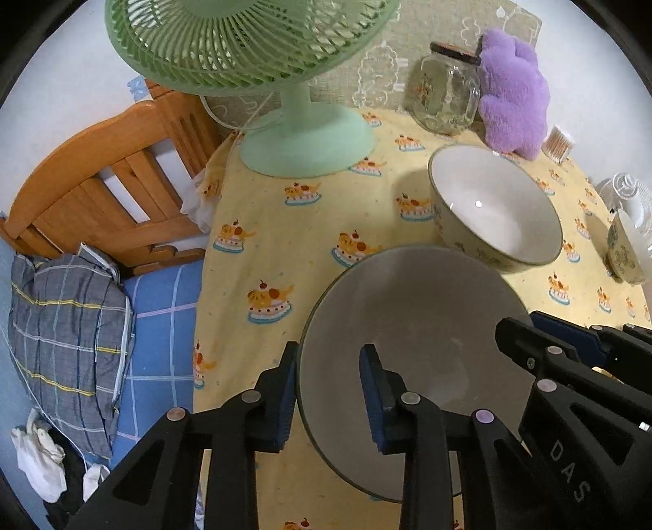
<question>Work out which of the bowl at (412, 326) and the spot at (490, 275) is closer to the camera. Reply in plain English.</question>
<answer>That would be the spot at (490, 275).</answer>
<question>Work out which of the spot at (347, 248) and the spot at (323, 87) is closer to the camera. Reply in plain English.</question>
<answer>That would be the spot at (347, 248).</answer>
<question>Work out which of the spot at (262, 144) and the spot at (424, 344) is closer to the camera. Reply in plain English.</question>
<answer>That would be the spot at (424, 344).</answer>
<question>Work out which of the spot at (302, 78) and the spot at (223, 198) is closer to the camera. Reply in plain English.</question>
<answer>That would be the spot at (302, 78).</answer>
